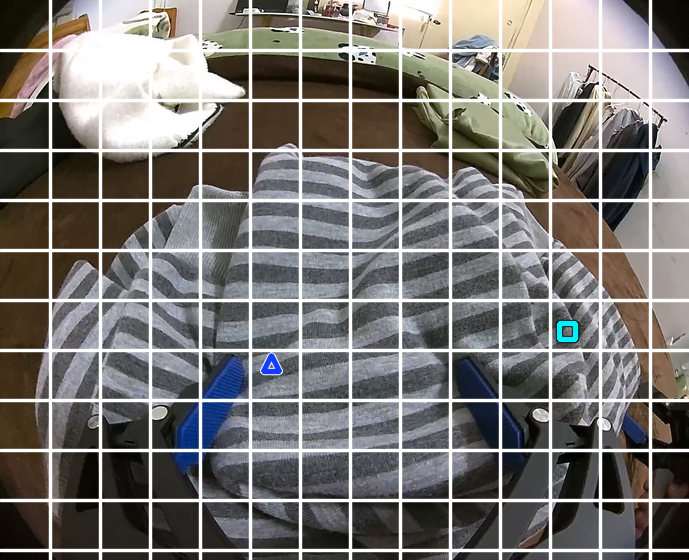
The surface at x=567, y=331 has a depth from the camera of 10.1 cm.
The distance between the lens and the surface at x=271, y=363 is 10.6 cm.
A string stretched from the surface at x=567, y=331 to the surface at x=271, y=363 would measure 14.7 cm.
